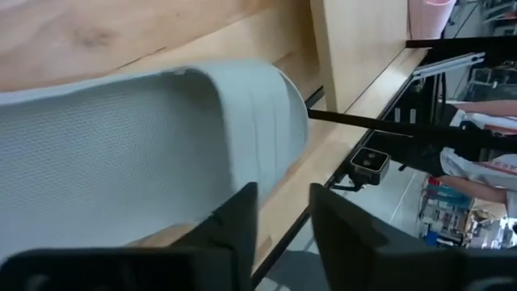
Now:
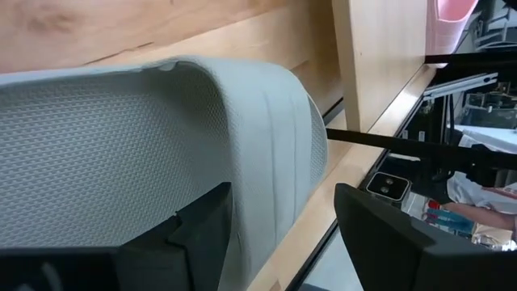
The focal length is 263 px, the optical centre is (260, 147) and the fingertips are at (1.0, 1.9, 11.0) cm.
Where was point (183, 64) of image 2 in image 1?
[191, 70]
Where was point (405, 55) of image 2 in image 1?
[382, 42]
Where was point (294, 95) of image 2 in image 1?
[275, 90]
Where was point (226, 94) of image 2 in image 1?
[221, 94]
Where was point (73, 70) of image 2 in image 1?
[114, 77]
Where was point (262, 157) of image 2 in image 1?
[248, 142]
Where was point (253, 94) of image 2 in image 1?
[241, 93]
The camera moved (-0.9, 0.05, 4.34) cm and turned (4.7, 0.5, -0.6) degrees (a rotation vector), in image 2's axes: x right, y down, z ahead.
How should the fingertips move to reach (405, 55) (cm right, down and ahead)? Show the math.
Match in image 1: (382, 42)
Lens distortion: small
Corrected for the turn = (382, 42) rotated by (-4.7, -0.5, 0.6) degrees = (377, 68)
Shift in x = 377 - 405 = -28 px
Pixels from centre = 377 - 260 = 117 px
Depth = (focal length × move right - pixels from centre × move ahead) / shift = (263 × (-0.9) - 117 × 4.34) / (-28) = (-236.7 - 507.78) / (-28) = -744.48 / (-28) = 26.6 cm
Right of the camera ≈ 14.8 cm
Down from the camera ≈ -9.5 cm
Offset = (right, down, depth) - fingertips = (14.8, -9.5, 26.6) - (1.0, 1.9, 11.0) = (13.8, -11.4, 15.6) cm
Is that point where the fingertips would close? no
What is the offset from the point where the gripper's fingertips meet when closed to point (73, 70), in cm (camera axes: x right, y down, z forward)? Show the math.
Match in image 1: (114, 77)
Lens distortion: small
Corrected for the turn = (114, 77) rotated by (-4.7, -0.5, 0.6) degrees = (114, 98)
Shift in x = 114 - 73 = 41 px
Pixels from centre = 114 - 260 = -146 px
Depth = (focal length × move right - pixels from centre × move ahead) / shift = (263 × (-0.9) - (-146) × 4.34) / 41 = (-236.7 - (-633.64)) / 41 = 396.94 / 41 = 9.7 cm
Right of the camera = (x - centre x) × depth / focal length = (73 - 260) × 9.7 / 263 = -6.9 cm
Down from the camera = (y - centre y) × depth / focal length = (70 - 147) × 9.7 / 263 = -2.8 cm
Offset = (right, down, depth) - fingertips = (-6.9, -2.8, 9.7) - (1.0, 1.9, 11.0) = (-7.9, -4.7, -1.3) cm
Is that point where the fingertips would close? no
